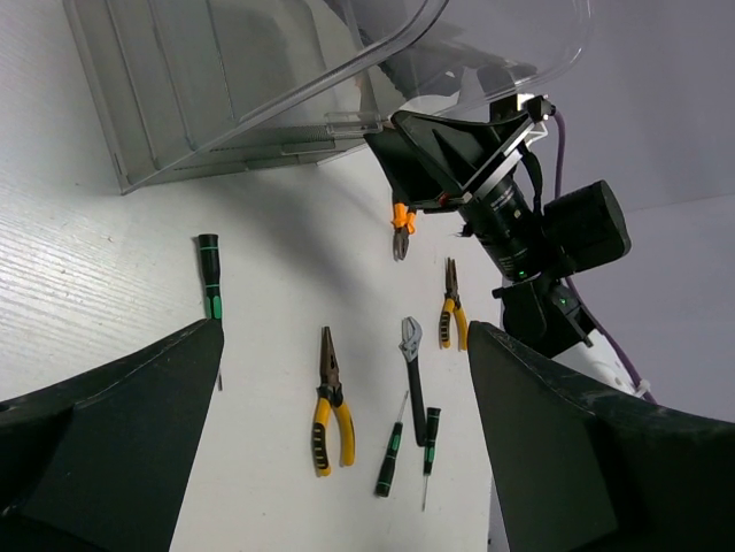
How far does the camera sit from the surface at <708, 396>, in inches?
About 29.0 in.
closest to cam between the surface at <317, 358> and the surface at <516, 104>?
The surface at <516, 104>.
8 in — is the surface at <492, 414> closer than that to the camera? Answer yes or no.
Yes.
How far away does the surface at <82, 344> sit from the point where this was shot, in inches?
About 13.3 in.
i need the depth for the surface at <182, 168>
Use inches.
About 14.9 in.
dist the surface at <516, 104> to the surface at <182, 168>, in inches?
About 12.2 in.
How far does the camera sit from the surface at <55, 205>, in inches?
About 13.2 in.
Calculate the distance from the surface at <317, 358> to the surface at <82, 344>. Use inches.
About 9.9 in.
